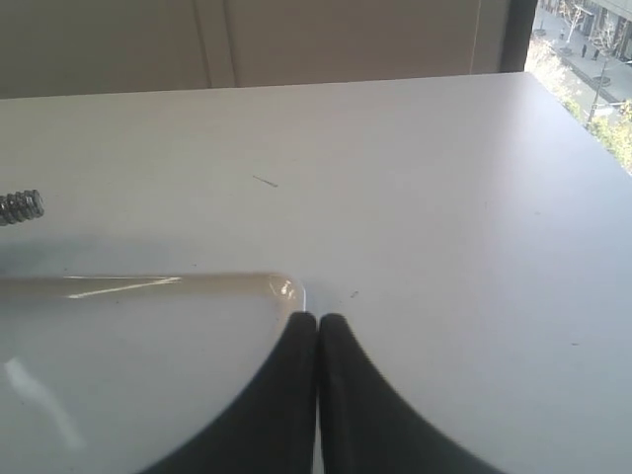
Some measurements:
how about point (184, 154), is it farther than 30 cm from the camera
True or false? true
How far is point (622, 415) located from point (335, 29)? 65.9 cm
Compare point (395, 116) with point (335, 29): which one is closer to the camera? point (395, 116)
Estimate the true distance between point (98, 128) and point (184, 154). 15.6 cm
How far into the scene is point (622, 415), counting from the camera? 27.1 cm
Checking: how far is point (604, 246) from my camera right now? 38.6 cm
